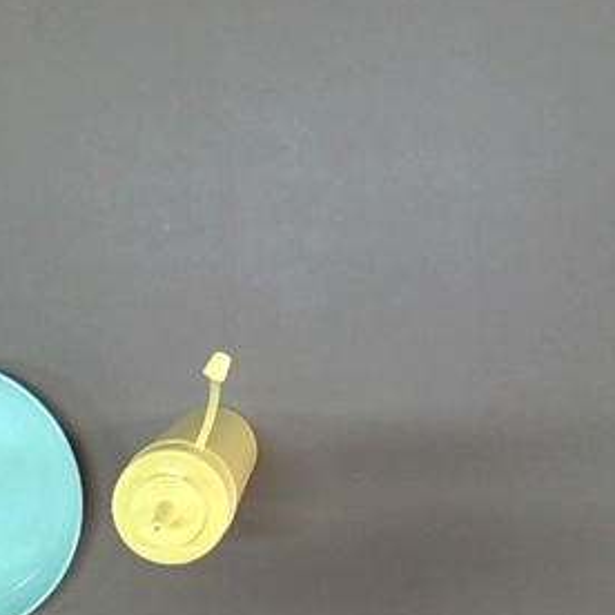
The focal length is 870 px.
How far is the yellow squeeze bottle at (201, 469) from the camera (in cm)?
46.1
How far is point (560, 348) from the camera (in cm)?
59.9
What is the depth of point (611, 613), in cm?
61.2
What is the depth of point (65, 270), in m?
0.602
